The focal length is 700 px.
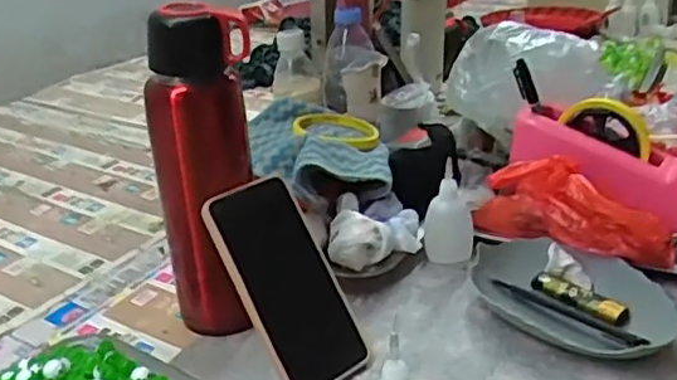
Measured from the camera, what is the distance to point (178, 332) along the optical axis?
598mm

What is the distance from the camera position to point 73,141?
100.4cm

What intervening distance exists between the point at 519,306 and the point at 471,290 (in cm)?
4.2

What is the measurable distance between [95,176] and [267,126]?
0.27 m

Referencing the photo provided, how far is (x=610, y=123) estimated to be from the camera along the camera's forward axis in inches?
27.09

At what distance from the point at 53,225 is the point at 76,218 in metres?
0.03

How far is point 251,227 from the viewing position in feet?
1.75

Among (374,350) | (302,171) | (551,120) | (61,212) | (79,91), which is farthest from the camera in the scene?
(79,91)

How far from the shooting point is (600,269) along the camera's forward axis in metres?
0.60

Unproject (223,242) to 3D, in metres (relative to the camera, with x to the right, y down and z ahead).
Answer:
(-0.086, 0.039, 0.520)

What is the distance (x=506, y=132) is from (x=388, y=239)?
0.23 meters

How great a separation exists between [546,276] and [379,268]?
0.469 feet

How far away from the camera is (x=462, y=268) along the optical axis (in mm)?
652

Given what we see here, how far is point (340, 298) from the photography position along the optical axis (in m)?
0.55

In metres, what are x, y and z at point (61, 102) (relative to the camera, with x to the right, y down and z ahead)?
(-0.466, -0.147, 1.158)

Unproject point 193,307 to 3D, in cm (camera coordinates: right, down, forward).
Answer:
(-12.3, 9.9, 59.2)

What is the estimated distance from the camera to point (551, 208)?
0.63 meters

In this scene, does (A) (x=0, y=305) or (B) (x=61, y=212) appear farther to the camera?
(B) (x=61, y=212)

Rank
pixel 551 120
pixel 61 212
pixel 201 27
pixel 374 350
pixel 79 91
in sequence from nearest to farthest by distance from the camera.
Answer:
pixel 201 27, pixel 374 350, pixel 551 120, pixel 61 212, pixel 79 91

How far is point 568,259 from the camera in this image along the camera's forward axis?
611mm

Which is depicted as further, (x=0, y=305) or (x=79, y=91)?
(x=79, y=91)

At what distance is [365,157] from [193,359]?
25.2cm

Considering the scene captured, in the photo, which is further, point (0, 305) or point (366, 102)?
point (366, 102)
